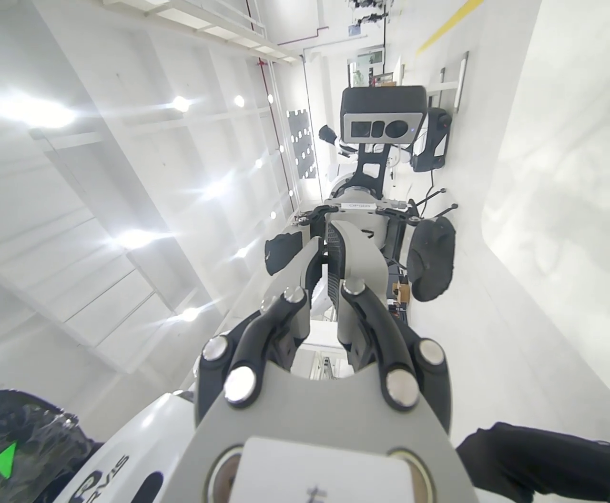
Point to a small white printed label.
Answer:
[360, 206]

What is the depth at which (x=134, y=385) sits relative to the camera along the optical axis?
3.860 meters

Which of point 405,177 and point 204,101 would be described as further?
point 204,101

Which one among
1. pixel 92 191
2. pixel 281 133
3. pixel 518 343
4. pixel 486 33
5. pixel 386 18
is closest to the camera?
pixel 518 343

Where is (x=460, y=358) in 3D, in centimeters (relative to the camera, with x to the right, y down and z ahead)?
(130.0, 117.6, 201.7)

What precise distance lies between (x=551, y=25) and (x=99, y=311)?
215.57 inches

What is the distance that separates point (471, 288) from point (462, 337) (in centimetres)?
51.3

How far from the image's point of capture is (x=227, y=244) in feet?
18.057

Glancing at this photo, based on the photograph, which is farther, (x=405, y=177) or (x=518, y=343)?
(x=405, y=177)

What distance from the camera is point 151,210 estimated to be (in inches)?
161.90

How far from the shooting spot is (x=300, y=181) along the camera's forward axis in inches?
331.39

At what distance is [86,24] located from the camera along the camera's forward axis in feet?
11.154

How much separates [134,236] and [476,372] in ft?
18.042

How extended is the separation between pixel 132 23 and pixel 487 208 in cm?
652.1

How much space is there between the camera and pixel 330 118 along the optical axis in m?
7.293

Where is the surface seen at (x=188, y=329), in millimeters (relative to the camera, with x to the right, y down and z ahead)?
(-2987, 2075, 4668)

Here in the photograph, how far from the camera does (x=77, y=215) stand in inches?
133.97

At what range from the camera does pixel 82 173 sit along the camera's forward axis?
3.436 m
